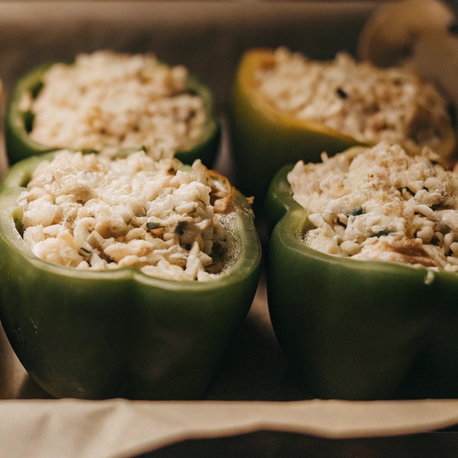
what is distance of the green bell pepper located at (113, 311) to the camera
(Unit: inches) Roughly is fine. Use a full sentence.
Seen from the camera, the green bell pepper located at (113, 311) lies at a depth of 12 inches.

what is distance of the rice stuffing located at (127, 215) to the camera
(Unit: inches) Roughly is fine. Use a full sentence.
Seen from the camera, the rice stuffing located at (127, 215) lies at a depth of 13 inches.

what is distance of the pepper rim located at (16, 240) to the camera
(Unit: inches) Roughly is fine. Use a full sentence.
Seen from the camera, the pepper rim located at (16, 240) lies at a depth of 13 inches.

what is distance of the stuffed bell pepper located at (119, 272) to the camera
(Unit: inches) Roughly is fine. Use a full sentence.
Seen from the camera, the stuffed bell pepper located at (119, 272) lies at a depth of 12 inches.

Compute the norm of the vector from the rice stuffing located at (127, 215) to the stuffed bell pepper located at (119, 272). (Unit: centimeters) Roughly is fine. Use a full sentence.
From the rice stuffing located at (127, 215) to the stuffed bell pepper located at (119, 272) it is 2 centimeters.

